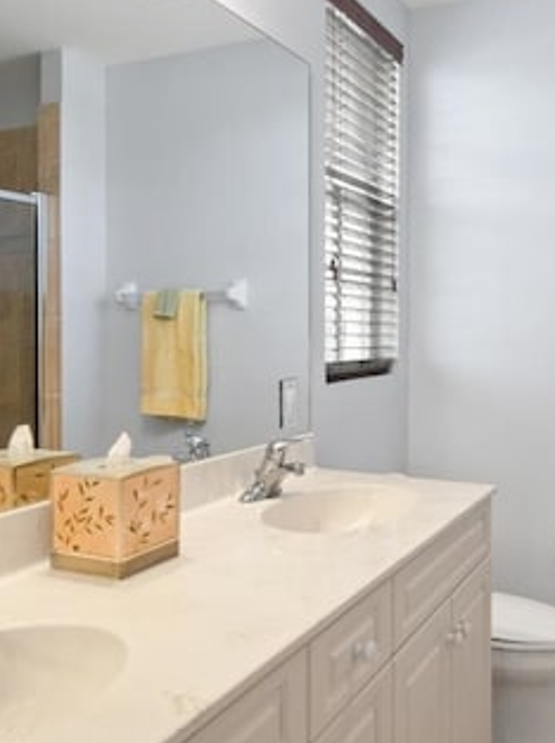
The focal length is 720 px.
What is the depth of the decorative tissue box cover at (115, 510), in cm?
114.6
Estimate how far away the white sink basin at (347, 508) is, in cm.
175.5
